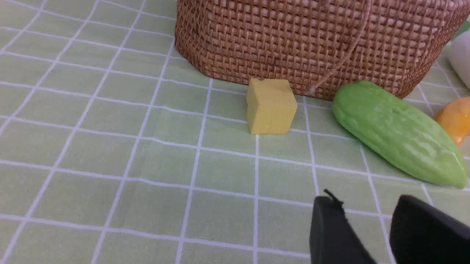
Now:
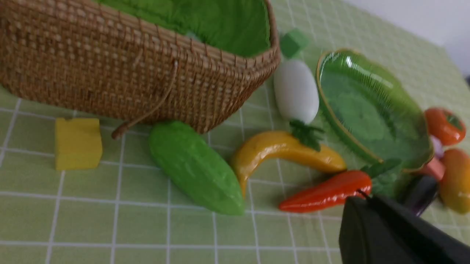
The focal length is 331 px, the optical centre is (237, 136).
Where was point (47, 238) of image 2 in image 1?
[252, 192]
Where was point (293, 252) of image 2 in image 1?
out of view
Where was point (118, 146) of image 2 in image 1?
[302, 117]
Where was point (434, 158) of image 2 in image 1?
out of view
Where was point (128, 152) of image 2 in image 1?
[311, 124]
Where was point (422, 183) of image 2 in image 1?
out of view
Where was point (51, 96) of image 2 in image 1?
[239, 71]
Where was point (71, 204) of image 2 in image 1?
[269, 163]
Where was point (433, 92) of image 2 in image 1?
out of view
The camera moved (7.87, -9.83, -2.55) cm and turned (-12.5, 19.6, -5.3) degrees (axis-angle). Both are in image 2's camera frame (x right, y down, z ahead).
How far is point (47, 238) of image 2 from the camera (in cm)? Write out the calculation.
Same point in image 1: (252, 192)
Lens distortion: small
Corrected for the turn = (252, 192) rotated by (12.5, -19.6, 5.3) degrees = (134, 115)
Shift in y = 115 - 238 = -123 px
Pixels from centre = 115 - 136 = -21 px
Depth = (focal length × move down - pixels from centre × move ahead) / shift = (331 × (-9.83) - (-21) × (-2.55)) / (-123) = (-3253.73 - 53.55) / (-123) = -3307.28 / (-123) = 26.9 cm
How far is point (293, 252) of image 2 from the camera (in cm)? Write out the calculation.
Same point in image 1: out of view, so can't triangulate
Depth by eye ≈ 38.5 cm
